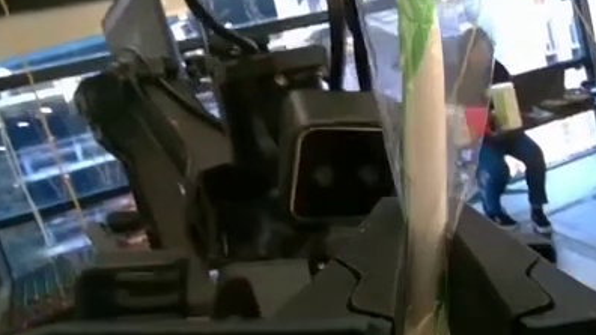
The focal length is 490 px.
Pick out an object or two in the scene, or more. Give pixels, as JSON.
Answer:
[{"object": "clear wrapper", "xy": [414, 86]}]

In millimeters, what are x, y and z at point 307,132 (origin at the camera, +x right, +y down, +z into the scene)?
(4, -14, 190)

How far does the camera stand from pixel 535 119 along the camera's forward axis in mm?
2260

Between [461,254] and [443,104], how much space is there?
2.6cm

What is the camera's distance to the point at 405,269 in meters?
0.08

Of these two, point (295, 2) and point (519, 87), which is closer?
point (519, 87)

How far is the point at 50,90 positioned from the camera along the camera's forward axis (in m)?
3.42

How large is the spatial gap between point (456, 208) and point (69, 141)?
3.72m

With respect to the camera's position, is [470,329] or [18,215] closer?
[470,329]

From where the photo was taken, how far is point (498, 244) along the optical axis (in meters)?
0.07

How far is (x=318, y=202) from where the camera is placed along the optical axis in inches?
8.00

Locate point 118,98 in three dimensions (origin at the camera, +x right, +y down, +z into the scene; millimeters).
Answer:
(-151, -60, 440)

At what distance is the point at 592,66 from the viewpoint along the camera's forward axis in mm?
3762

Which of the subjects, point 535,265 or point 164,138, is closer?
point 535,265

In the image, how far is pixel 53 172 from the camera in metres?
3.52

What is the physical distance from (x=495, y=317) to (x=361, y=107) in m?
0.15

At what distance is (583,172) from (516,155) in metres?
1.01

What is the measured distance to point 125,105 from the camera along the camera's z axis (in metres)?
0.43
